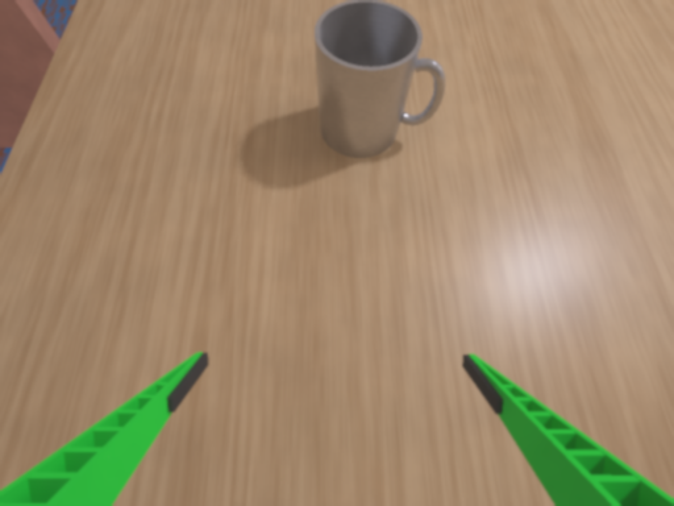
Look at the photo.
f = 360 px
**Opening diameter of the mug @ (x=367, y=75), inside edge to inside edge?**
8.0 cm

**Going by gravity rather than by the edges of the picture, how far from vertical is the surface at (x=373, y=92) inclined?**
1°

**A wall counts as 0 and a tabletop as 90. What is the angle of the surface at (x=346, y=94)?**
1°

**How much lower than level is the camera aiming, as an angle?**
65°

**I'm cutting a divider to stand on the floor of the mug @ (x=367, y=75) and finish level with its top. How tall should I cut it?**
9.7 cm

